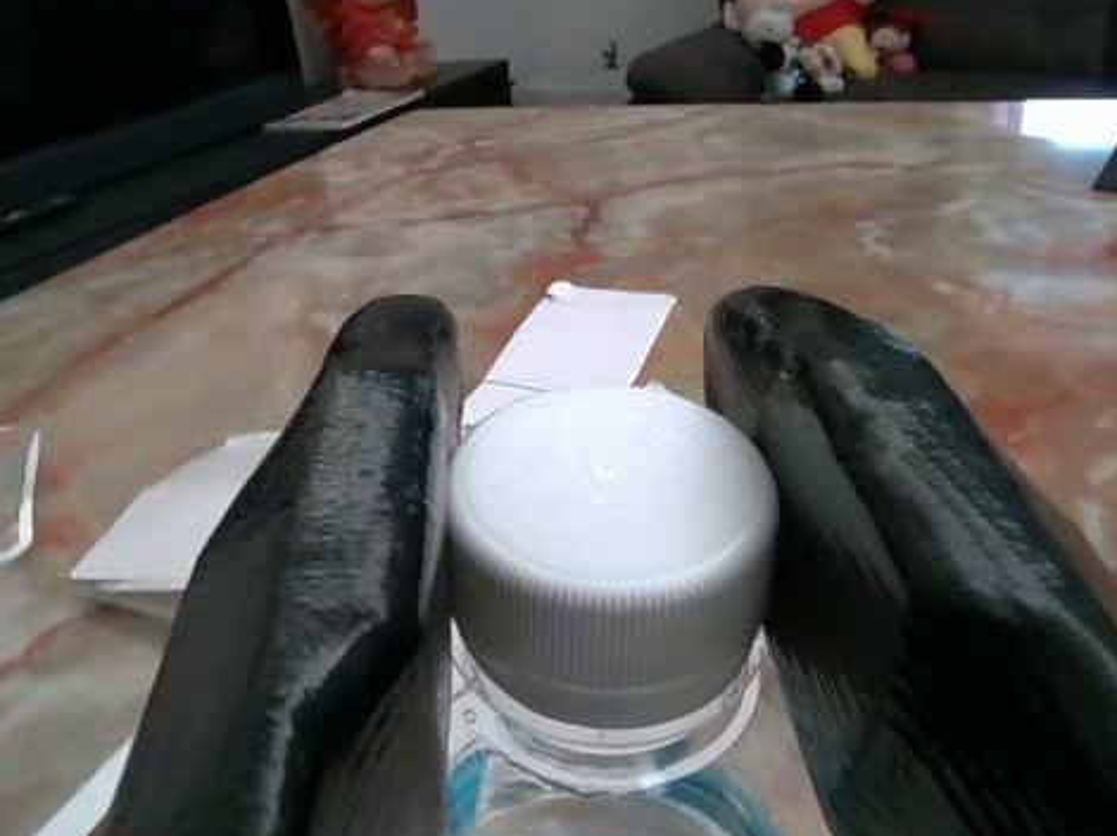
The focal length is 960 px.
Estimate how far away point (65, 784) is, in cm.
27.7
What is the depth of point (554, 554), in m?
0.069
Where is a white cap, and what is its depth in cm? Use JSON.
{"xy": [609, 509], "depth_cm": 7.3}
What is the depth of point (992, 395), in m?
0.389
